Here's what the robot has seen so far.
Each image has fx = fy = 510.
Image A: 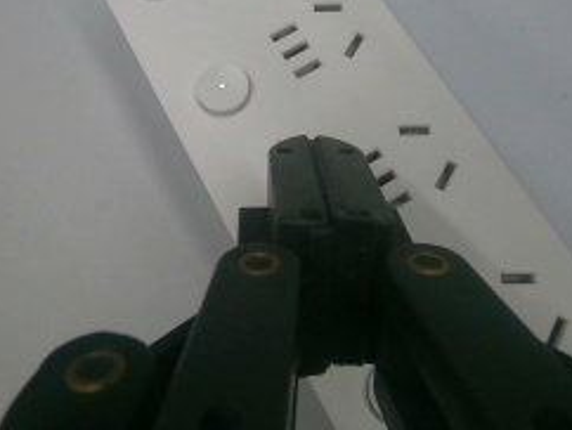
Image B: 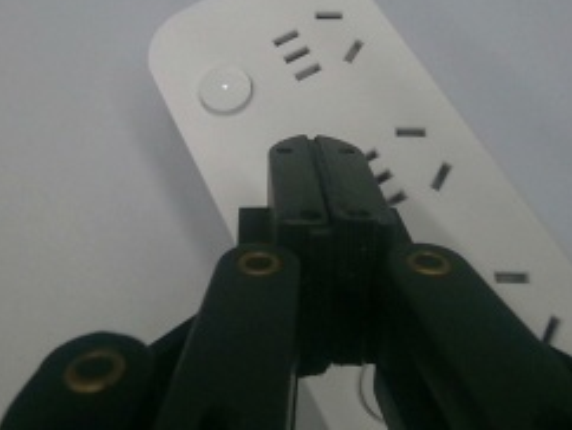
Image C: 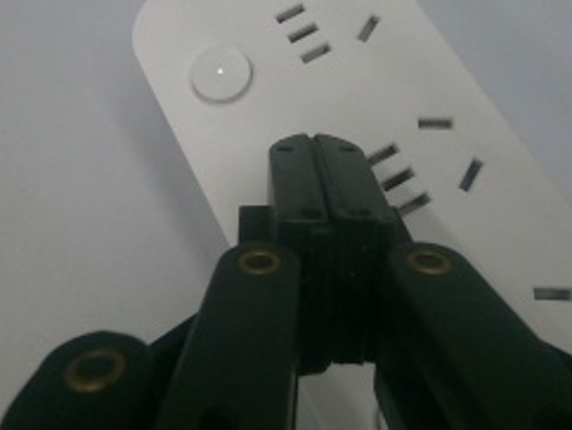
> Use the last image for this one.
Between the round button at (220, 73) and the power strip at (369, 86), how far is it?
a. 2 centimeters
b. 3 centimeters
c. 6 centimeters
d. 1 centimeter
b
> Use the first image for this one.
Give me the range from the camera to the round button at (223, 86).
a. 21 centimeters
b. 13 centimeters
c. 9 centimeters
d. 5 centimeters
b
